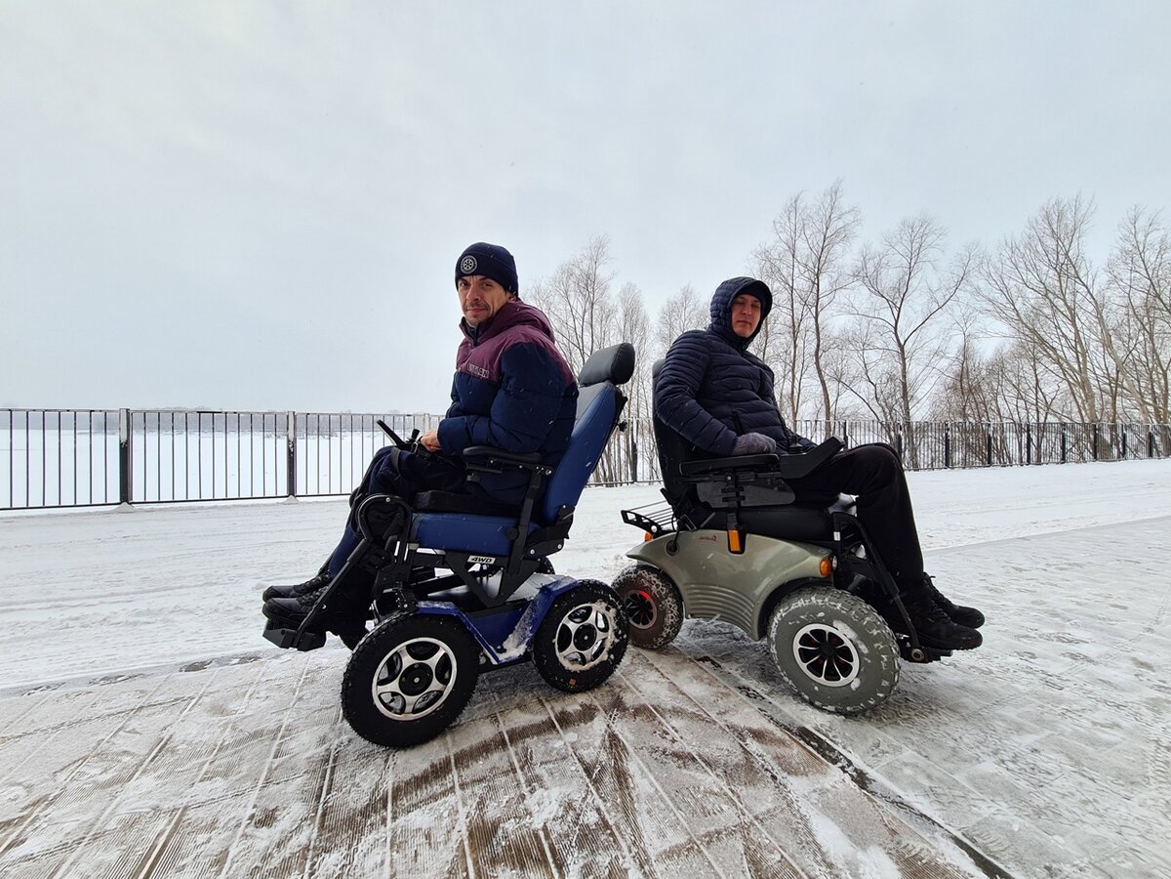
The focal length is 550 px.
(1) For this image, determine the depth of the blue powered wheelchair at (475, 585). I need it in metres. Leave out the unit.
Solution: 1.461
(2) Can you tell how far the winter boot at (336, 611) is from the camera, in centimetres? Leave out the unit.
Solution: 145.3
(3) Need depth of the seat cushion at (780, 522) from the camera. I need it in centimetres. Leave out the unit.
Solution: 164.5
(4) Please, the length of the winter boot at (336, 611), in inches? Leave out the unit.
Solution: 11.1
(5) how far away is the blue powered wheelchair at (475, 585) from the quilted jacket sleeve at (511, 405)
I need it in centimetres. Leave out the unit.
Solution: 48.6
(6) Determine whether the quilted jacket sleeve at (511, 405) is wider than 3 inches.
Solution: yes
